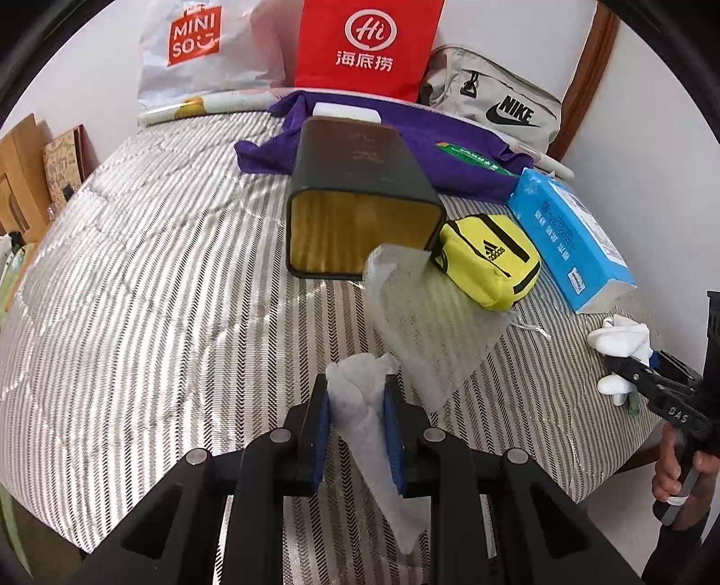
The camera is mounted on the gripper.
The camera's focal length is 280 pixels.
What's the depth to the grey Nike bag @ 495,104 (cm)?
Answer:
36.4 centimeters.
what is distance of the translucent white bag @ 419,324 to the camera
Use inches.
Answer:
6.3 inches.
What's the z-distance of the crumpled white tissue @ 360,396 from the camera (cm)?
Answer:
11.5 centimeters.
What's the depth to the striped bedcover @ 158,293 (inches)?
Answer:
5.5 inches.
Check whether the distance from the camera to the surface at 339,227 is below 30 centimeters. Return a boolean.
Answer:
True
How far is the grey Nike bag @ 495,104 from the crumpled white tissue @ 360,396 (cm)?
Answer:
56.6 centimeters.
